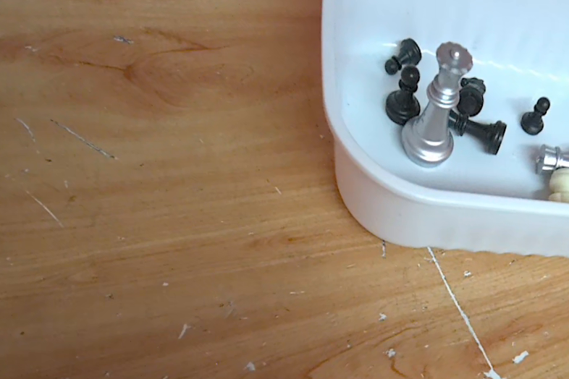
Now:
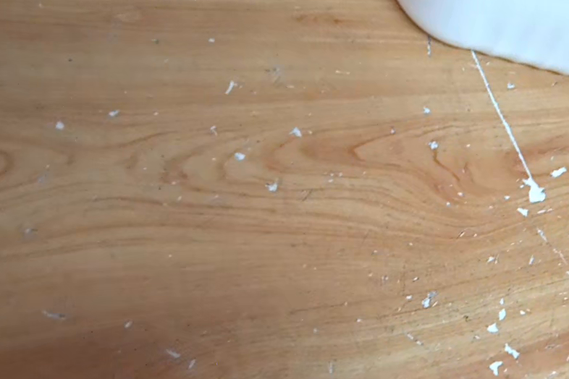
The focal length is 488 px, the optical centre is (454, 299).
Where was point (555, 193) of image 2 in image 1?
out of view
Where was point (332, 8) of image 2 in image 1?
[286, 227]
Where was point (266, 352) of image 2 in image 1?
out of view
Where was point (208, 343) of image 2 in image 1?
out of view
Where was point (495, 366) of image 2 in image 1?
out of view
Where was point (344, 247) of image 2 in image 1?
out of view
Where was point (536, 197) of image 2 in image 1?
out of view
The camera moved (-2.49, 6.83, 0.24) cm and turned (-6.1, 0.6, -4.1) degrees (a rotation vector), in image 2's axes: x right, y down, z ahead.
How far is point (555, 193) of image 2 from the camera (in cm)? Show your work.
In image 1: out of view, so can't triangulate
Estimated depth ≈ 26.0 cm
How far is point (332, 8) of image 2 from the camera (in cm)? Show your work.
In image 1: (286, 227)
Lens distortion: small, but non-square pixels can throw off triangulation
Estimated depth ≈ 24.3 cm
